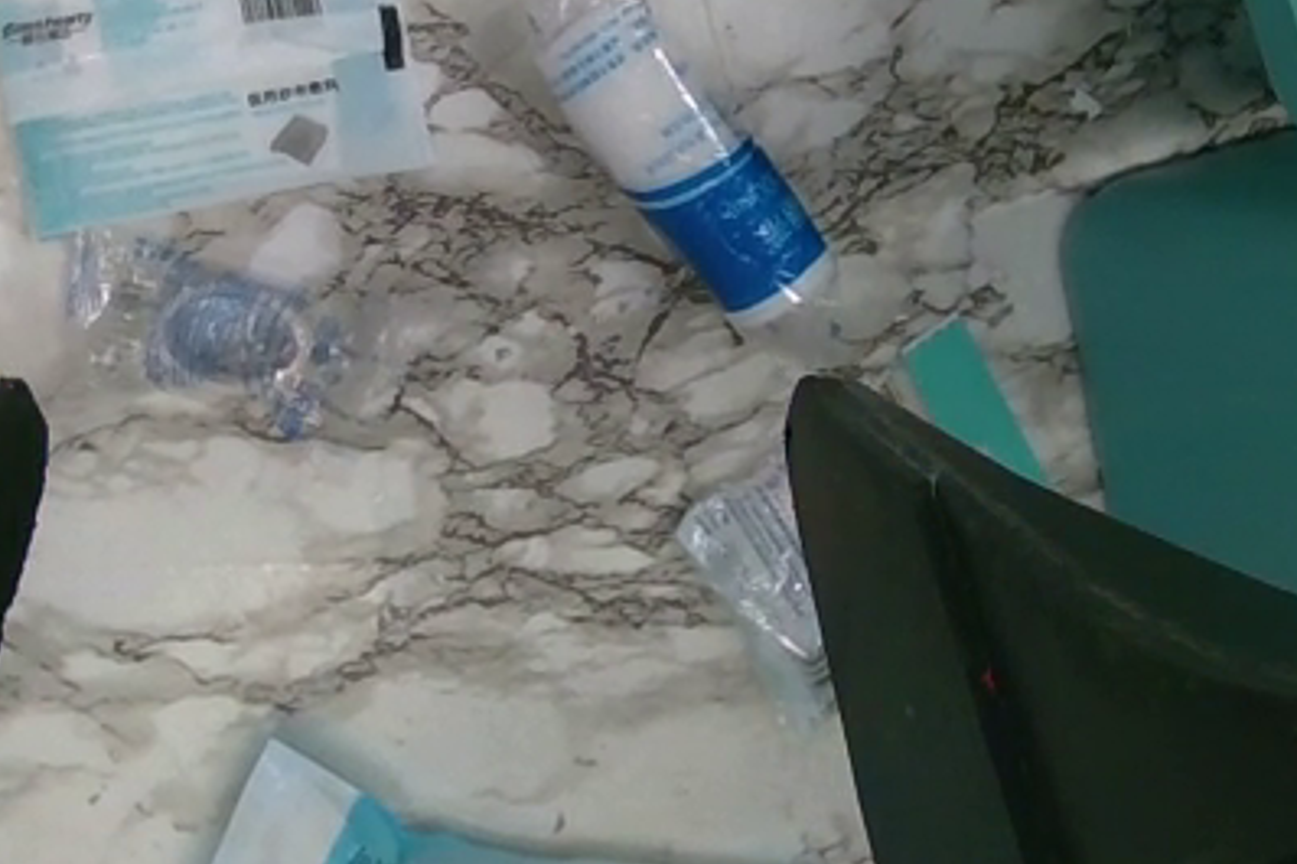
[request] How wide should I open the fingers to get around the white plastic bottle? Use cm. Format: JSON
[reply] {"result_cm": 2.9}
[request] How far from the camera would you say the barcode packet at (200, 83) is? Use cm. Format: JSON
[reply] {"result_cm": 31.5}
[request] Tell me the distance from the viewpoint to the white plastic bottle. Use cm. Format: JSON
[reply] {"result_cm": 29.3}
